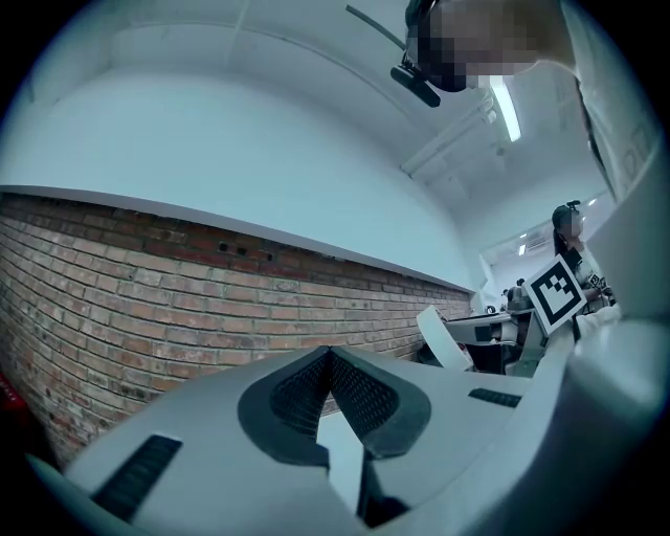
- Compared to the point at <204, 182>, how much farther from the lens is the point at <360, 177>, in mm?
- 607 mm
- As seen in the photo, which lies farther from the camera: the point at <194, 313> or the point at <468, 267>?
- the point at <468, 267>
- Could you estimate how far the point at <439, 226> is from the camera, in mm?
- 1822 mm
